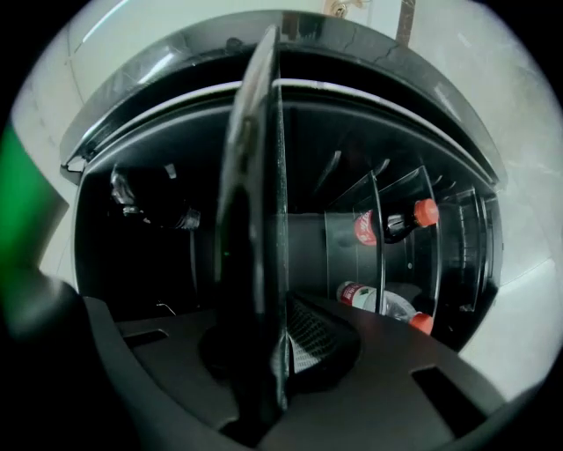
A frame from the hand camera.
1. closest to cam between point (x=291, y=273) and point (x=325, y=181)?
point (x=325, y=181)
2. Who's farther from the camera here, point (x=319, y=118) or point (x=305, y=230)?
point (x=305, y=230)
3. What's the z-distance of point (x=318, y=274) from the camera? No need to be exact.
37 cm
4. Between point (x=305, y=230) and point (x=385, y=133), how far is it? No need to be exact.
31 cm
